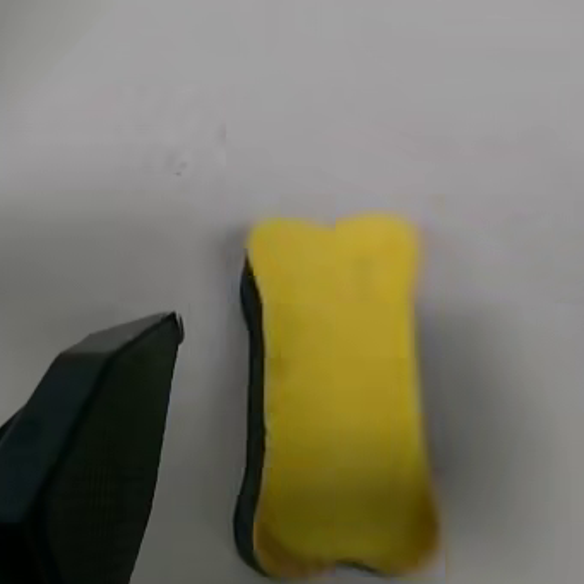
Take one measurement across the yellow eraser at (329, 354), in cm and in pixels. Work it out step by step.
True span ≈ 6.6 cm
Opposite edges: (324, 225), (338, 565)
Span in pixels = sqrt((338 - 324)^2 + (565 - 225)^2) = 340 px
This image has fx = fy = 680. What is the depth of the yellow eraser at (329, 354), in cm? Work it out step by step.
Depth = focal length * true span / span in pixels = 680 * 6.6 / 340 = 13.2 cm
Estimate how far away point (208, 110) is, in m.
0.167
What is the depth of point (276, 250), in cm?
13.8
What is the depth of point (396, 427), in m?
0.124
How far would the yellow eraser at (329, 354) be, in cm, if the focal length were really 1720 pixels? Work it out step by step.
Depth = focal length * true span / span in pixels = 1720 * 6.6 / 340 = 33.4 cm
